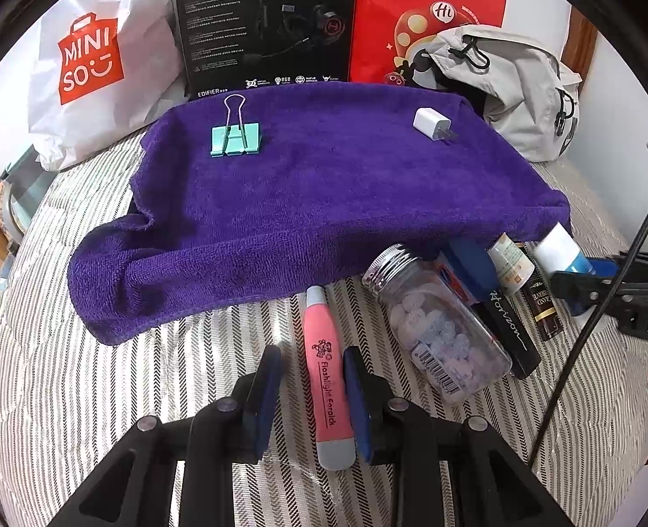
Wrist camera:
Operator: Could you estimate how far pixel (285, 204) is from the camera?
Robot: Depth: 17.4 centimeters.
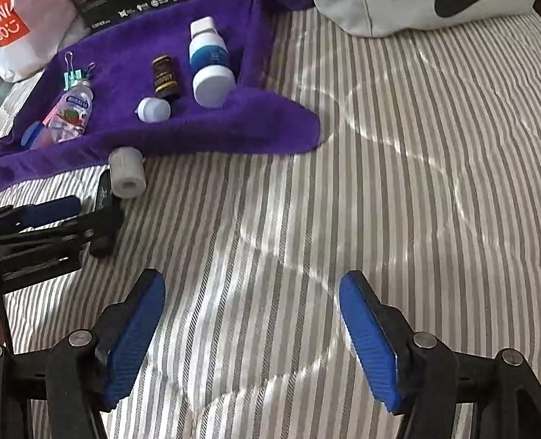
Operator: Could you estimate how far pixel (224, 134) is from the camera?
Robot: Depth: 22.0 centimeters.
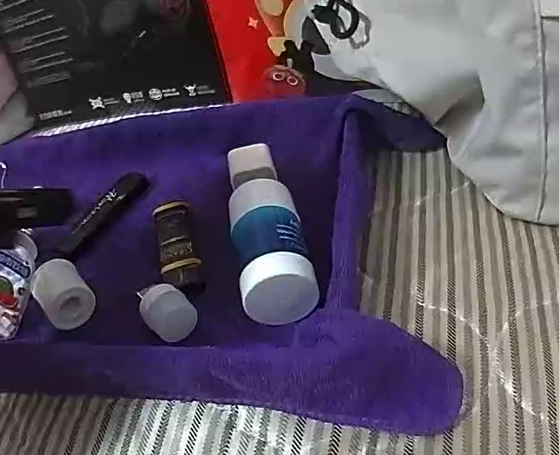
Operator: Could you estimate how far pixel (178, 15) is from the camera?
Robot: Depth: 39.4 centimeters.
